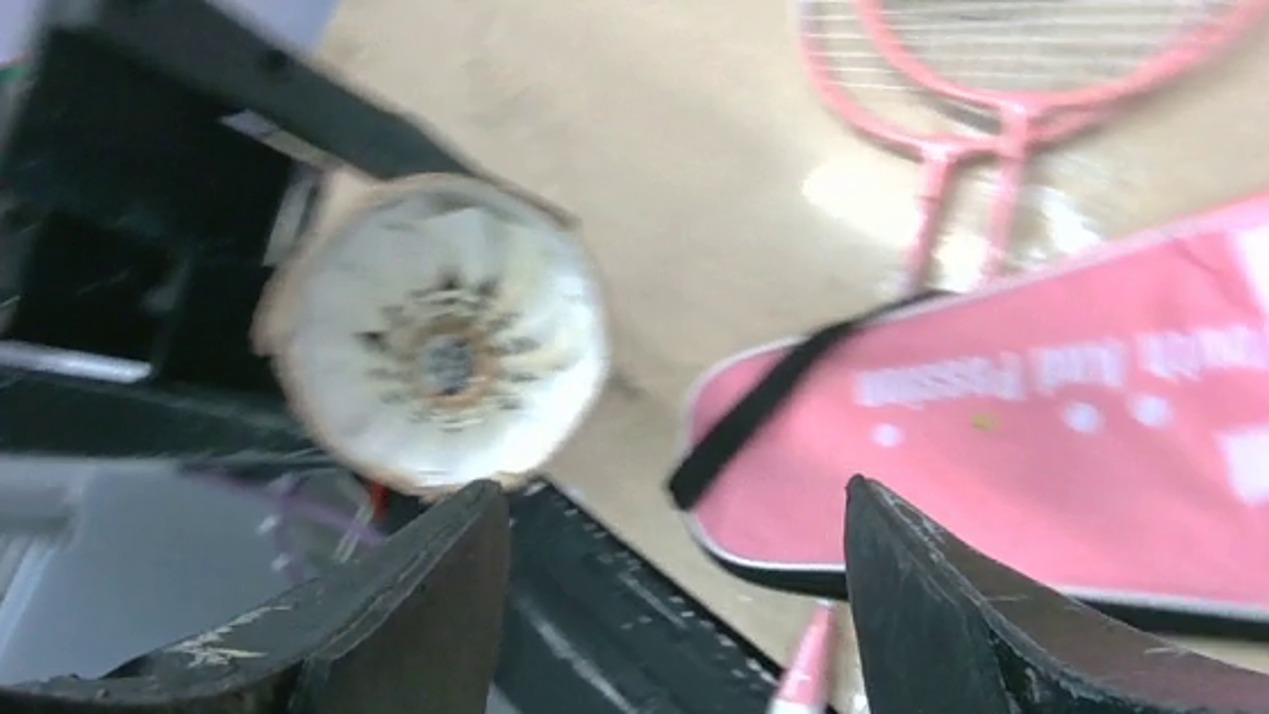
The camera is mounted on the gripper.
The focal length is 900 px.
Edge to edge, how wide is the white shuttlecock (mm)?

69

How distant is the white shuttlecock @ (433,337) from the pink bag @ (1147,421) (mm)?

271

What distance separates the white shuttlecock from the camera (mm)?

204

